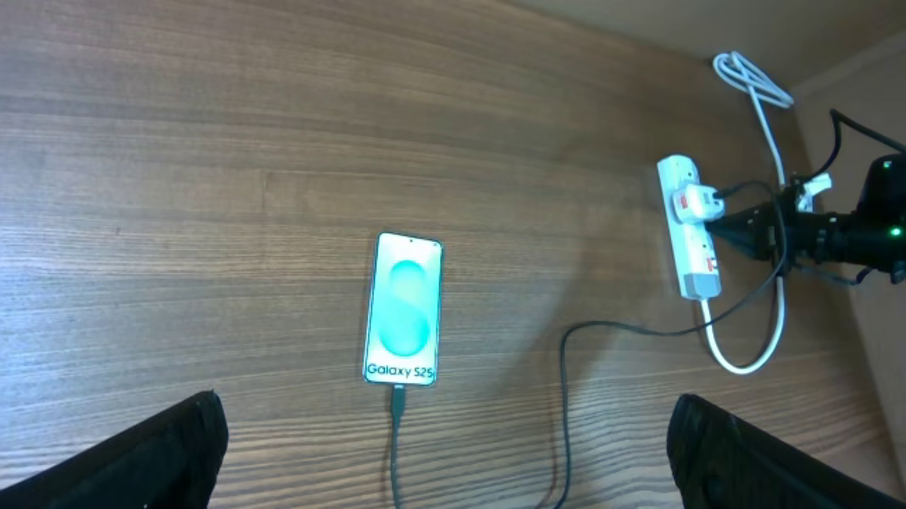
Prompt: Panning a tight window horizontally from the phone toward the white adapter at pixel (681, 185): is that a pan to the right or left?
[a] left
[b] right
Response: b

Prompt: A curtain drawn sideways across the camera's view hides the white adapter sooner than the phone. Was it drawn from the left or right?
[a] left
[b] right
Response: b

